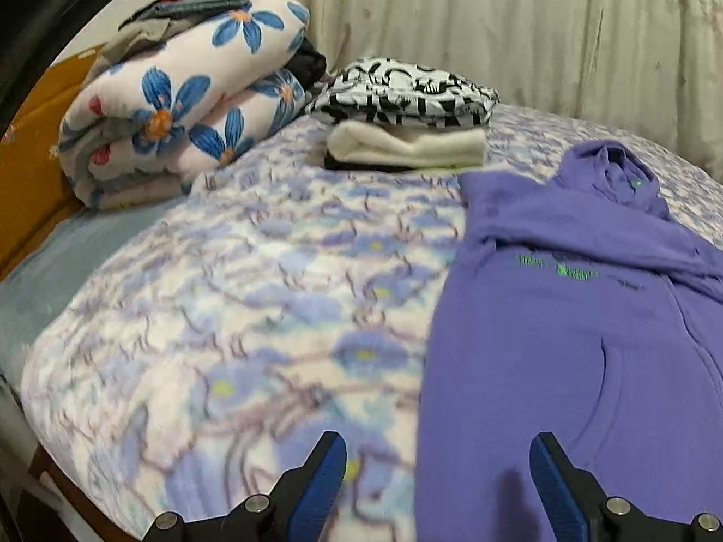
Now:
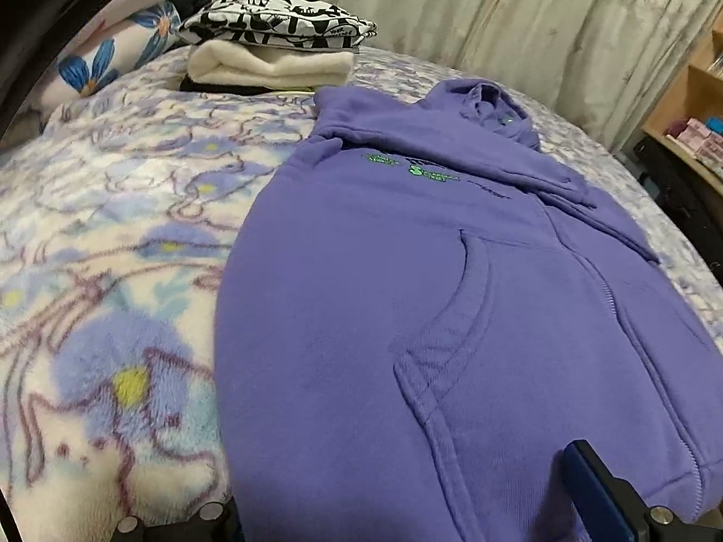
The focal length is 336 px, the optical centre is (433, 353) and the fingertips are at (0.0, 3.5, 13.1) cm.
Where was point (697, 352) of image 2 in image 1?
out of view
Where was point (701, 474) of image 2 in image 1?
out of view
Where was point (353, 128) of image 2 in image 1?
[503, 229]
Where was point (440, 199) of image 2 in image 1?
[584, 302]
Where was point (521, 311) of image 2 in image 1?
[646, 423]
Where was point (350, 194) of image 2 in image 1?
[512, 308]
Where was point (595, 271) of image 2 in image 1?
[714, 364]
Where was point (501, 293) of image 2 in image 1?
[632, 407]
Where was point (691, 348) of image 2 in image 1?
out of view
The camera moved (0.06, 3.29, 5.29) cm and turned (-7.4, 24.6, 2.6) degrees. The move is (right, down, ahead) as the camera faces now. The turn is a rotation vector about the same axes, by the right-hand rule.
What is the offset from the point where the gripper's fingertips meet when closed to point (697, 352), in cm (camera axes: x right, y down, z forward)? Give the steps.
In image 1: out of view, so can't triangulate
Estimated depth ≈ 23.6 cm
Right of the camera ≈ 23.9 cm
Down from the camera ≈ 0.0 cm
From the fingertips = (right, down, depth) - fingertips = (23.9, 0.0, 23.6) - (0.0, 3.5, 13.1) = (23.9, -3.5, 10.5) cm
Between the fingers? no
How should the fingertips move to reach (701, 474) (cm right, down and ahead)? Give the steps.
In image 1: out of view, so can't triangulate
Estimated depth ≈ 13.6 cm
Right of the camera ≈ 15.2 cm
Down from the camera ≈ 6.9 cm
From the fingertips = (right, down, depth) - fingertips = (15.2, 6.9, 13.6) - (0.0, 3.5, 13.1) = (15.2, 3.4, 0.5) cm
Between the fingers? no
